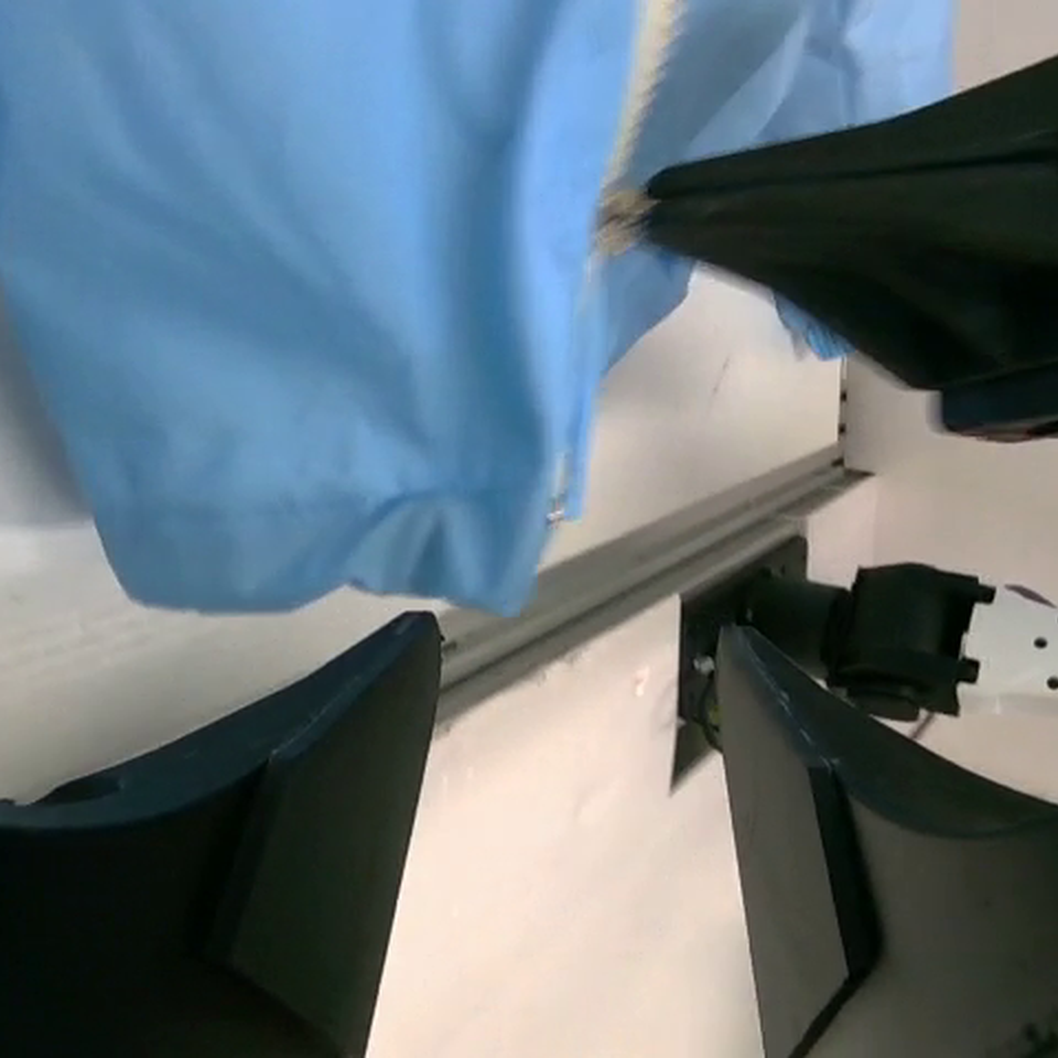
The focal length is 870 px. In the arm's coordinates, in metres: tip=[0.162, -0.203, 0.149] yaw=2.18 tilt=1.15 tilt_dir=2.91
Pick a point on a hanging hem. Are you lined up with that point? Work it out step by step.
Hanging hem: pixel (300, 287)
Spot straight below the gripper: (123, 535)
Gap right in the picture ~ -0.022 m, after correcting for the viewing angle (in raw pixels, the point is right of the landing spot)
Gap up in the picture ~ 0.058 m
Picture right, in the arm's axes = (cos(yaw), sin(yaw)) = (cos(2.18), sin(2.18)) = (-0.572, 0.820)
Picture up, in the arm's axes = (-sin(yaw), cos(yaw)) = (-0.820, -0.572)
Move = gap right * picture right + gap up * picture up = -0.022 * (-0.572, 0.820) + 0.058 * (-0.820, -0.572) = (-0.035, -0.051) m
New position = tip + move = (0.162, -0.203) + (-0.035, -0.051) = (0.127, -0.254) m
Length of the move = sqrt((-0.035)**2 + (-0.051)**2) = 0.062 m
Lined up (within 0.02 m)? 0.062 >= 0.02, so no
